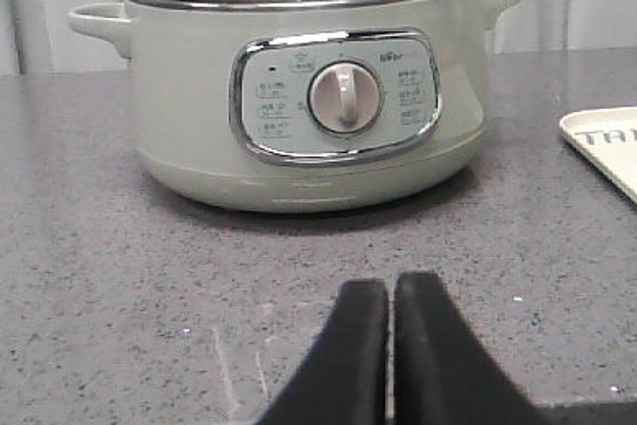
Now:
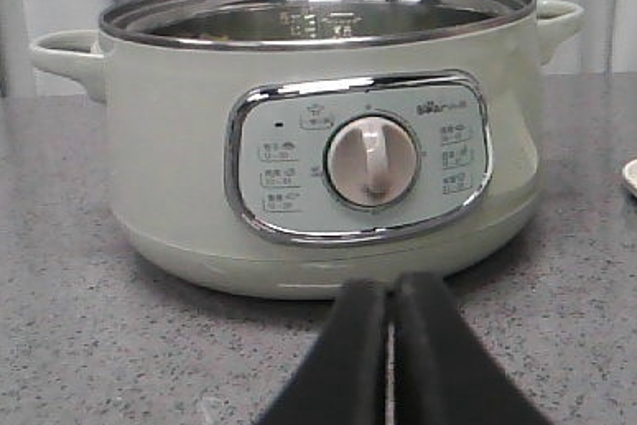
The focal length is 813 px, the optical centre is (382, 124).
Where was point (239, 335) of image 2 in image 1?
[241, 239]
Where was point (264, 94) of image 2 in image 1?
[259, 45]
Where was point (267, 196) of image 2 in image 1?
[263, 125]
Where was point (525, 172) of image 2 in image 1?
[470, 113]
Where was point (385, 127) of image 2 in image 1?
[355, 71]
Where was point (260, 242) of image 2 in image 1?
[258, 163]
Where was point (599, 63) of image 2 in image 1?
[557, 42]
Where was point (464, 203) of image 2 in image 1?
[419, 133]
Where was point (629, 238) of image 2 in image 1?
[558, 171]
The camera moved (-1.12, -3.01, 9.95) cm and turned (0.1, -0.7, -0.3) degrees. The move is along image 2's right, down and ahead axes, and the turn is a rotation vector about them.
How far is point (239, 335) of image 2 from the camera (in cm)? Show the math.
Same point in image 1: (241, 239)
Lens distortion: small
With the camera's turn undone = (241, 239) rotated by (-0.1, 0.7, 0.3) degrees = (251, 239)
Disparity in y = 239 - 335 = -96 px
Pixels from centre = 239 - 124 = 115 px
Depth = (focal length * move down - pixels from centre * move ahead) / disparity = (813 * (-3.01) - 115 * 9.95) / (-96) = (-2447.13 - 1144.25) / (-96) = -3591.38 / (-96) = 37.4 cm
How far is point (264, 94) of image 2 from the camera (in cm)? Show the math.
Same point in image 1: (259, 45)
Lens distortion: small
With the camera's turn undone = (259, 45) rotated by (-0.1, 0.7, 0.3) degrees = (270, 46)
Disparity in y = 46 - 94 = -48 px
Pixels from centre = 46 - 124 = -78 px
Depth = (focal length * move down - pixels from centre * move ahead) / disparity = (813 * (-3.01) - (-78) * 9.95) / (-48) = (-2447.13 - (-776.1)) / (-48) = -1671.03 / (-48) = 34.8 cm
